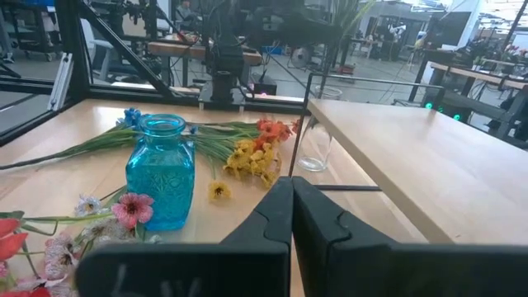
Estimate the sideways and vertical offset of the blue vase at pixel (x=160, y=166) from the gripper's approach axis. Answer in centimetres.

11.2 centimetres to the left, then 5.3 centimetres down.

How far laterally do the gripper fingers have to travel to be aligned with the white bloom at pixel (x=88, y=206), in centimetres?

21.7 centimetres to the left.

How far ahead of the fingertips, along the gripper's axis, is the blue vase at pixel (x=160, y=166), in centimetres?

Approx. 14.5 centimetres.

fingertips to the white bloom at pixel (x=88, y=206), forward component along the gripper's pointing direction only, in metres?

Approx. 0.173 metres.

